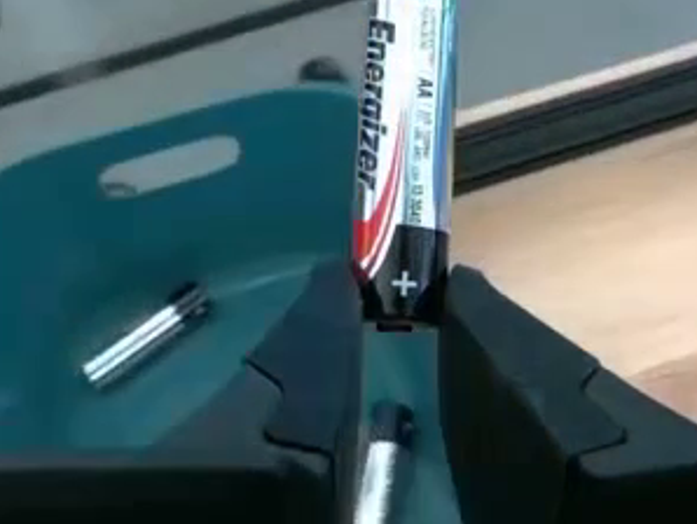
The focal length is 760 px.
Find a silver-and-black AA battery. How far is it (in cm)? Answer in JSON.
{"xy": [405, 143], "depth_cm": 10.9}
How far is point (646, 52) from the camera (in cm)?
160.1
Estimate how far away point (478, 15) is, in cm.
175.0
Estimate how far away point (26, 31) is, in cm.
191.7
